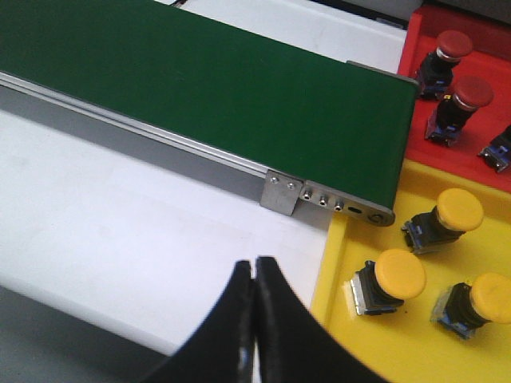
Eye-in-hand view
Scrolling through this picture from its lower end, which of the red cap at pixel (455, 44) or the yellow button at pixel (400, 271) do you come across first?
the yellow button
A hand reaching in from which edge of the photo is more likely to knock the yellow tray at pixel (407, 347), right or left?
right
